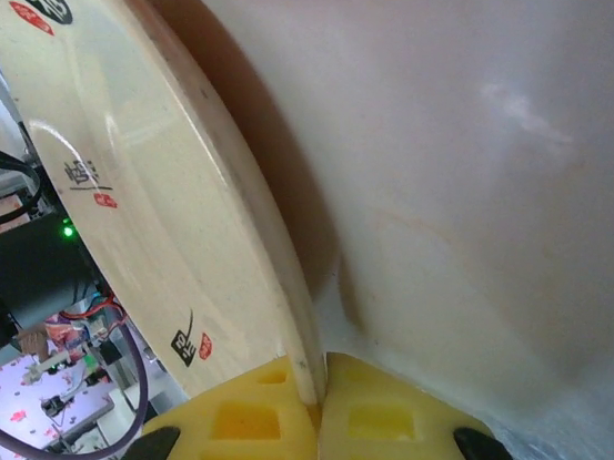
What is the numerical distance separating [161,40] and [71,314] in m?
0.30

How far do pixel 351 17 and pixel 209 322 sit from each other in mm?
114

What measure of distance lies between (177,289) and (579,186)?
0.444 ft

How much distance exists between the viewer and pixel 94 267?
28.2 centimetres

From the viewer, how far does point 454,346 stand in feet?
0.20

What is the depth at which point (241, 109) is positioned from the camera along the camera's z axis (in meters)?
0.08

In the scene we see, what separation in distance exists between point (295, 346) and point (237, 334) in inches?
2.66

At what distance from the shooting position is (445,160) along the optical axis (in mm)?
48

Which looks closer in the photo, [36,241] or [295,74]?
[295,74]

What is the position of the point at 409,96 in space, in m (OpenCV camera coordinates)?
(0.011, -0.015, 0.048)

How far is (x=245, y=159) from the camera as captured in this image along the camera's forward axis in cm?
6.2

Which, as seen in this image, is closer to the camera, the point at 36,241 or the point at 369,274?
the point at 369,274

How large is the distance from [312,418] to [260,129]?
0.05m

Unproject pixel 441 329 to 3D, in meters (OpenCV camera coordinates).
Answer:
(0.019, 0.014, 0.062)

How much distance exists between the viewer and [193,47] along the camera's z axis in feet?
0.27

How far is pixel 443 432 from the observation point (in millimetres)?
62

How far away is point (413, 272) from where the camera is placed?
0.201 ft

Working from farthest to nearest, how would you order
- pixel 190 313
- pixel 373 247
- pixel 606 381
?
pixel 190 313 → pixel 373 247 → pixel 606 381

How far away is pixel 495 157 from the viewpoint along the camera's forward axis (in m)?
0.04

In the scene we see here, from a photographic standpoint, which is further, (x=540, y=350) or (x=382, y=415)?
(x=382, y=415)

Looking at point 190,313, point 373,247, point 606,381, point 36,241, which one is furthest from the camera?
point 36,241

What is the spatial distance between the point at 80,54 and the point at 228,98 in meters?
0.06

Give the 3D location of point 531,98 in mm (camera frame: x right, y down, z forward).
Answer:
(20, -12, 38)
